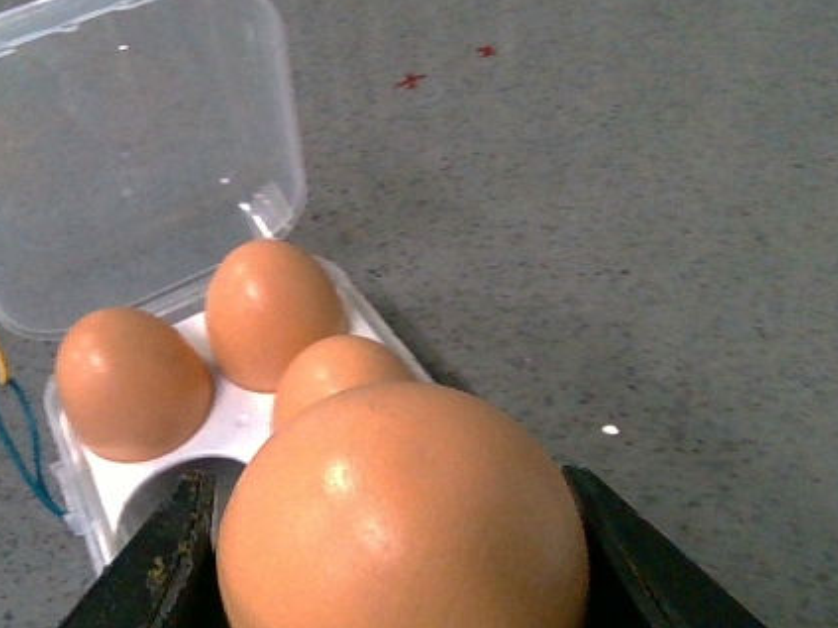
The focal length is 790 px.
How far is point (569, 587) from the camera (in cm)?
7.9
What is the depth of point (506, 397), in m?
0.255
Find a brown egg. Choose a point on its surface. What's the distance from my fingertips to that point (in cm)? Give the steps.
Where the fingertips would meet: at (368, 497), depth ≈ 10.0 cm
Brown egg: at (405, 547), depth ≈ 7.4 cm
Forward = object depth − fingertip depth = 7.4 − 10.0 = -2.6 cm
Right of the fingertips ≈ 0.1 cm
Down from the fingertips ≈ -0.1 cm
Total distance = √(forward² + right² + down²) = √((-2.6)² + 0.1² + (-0.1)²) = 2.6 cm
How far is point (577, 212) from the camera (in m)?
0.311
